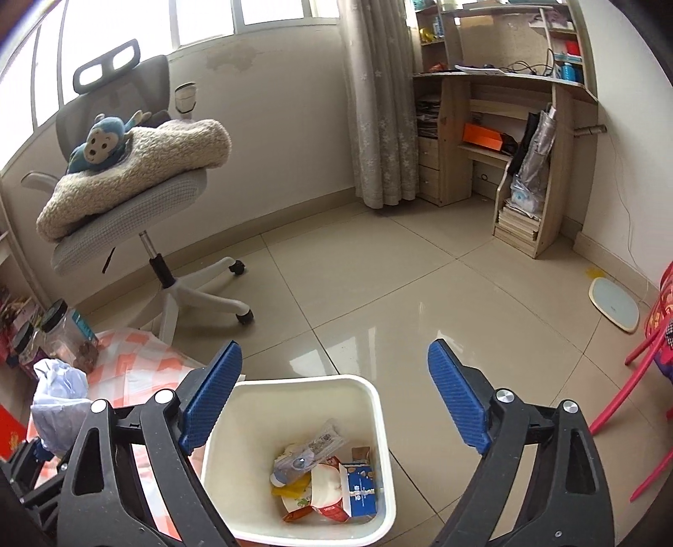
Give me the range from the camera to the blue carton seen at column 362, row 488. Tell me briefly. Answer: I'd say 31.8 cm.
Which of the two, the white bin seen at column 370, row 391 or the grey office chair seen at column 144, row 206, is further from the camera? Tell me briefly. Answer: The grey office chair, by depth.
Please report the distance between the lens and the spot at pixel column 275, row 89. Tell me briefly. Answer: I'd say 99.7 cm.
